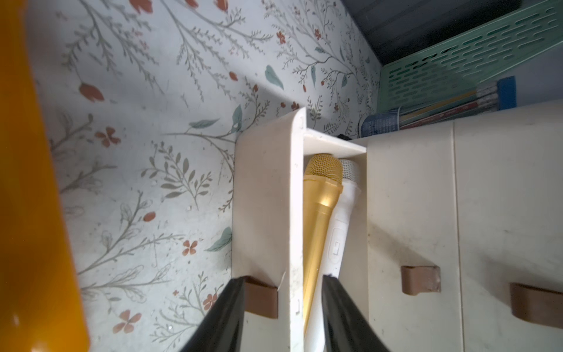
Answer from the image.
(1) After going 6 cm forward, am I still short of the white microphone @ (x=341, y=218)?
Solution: Yes.
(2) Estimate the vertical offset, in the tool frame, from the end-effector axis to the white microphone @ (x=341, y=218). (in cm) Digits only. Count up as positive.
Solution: -6.3
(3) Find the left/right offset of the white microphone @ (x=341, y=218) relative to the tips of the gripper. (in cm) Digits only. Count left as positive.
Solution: -7.2
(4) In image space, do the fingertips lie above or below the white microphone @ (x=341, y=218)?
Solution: Below.
